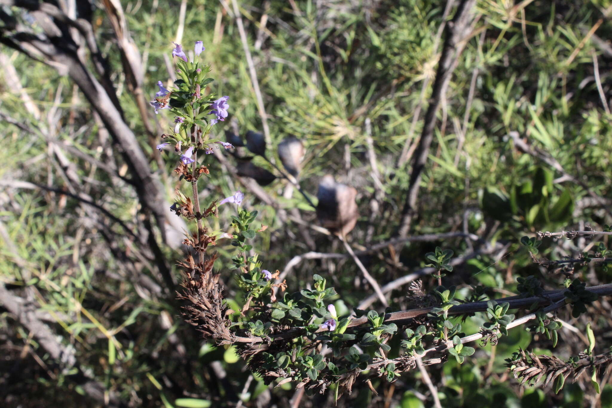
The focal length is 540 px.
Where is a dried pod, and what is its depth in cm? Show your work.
Pixel: (336, 206)
Opposite edges: (328, 174), (344, 235)
Size in pixels = sqrt((344 - 328)**2 + (235 - 174)**2) = 63 px
True size ~ 2.5 cm
Distance from the camera = focal length * true size / size in pixels = 540 * 2.5 / 63 = 21.4 cm
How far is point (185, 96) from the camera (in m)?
0.125
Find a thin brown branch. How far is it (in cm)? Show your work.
Pixel: (366, 273)
Opposite edges: (341, 238), (388, 305)
Size in pixels = sqrt((388 - 341)**2 + (305 - 238)**2) = 82 px
True size ~ 3.2 cm
Distance from the camera = focal length * true size / size in pixels = 540 * 3.2 / 82 = 21.1 cm
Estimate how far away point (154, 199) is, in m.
0.250
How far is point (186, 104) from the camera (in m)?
0.126
